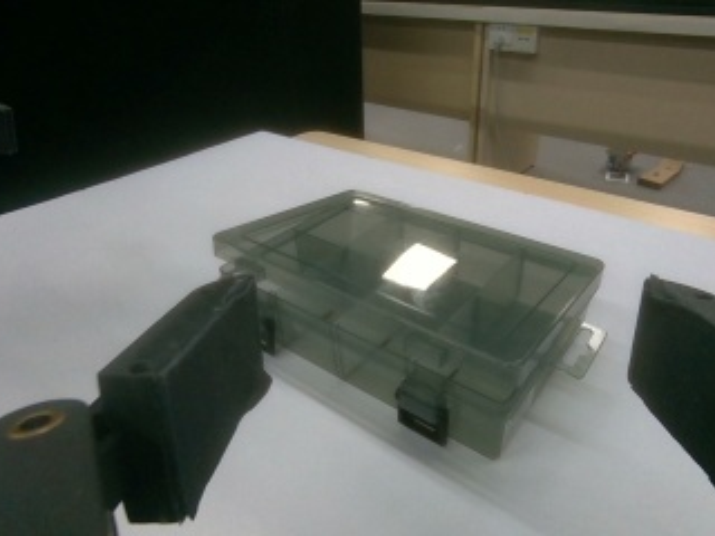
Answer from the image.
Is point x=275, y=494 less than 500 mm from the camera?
yes
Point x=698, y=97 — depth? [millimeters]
Maybe 1325 mm.
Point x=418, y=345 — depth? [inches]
That's 9 in.
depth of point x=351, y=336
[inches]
Depth: 10 in.
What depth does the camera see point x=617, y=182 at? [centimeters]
Looks like 209 cm.
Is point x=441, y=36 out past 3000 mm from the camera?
no
